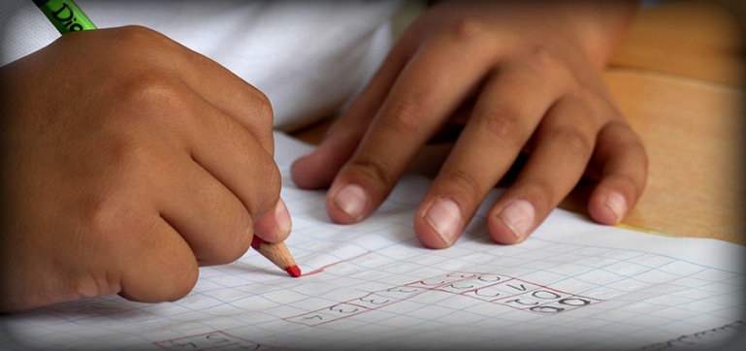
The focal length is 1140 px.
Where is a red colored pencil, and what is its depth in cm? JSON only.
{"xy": [276, 255], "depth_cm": 29.7}
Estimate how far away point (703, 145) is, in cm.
39.2
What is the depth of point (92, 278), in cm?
25.8
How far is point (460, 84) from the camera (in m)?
0.368
